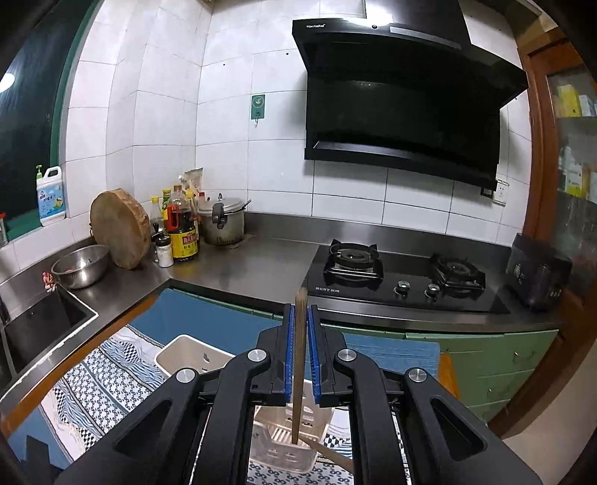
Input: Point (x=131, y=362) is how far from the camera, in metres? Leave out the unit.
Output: 0.33
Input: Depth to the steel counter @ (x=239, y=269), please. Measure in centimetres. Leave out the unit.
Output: 80
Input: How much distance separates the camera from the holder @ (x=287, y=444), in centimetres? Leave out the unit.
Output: 16
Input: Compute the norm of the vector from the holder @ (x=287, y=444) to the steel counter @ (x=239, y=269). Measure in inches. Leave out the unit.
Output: 27
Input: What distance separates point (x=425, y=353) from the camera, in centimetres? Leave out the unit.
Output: 36
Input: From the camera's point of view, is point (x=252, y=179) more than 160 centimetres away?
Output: No
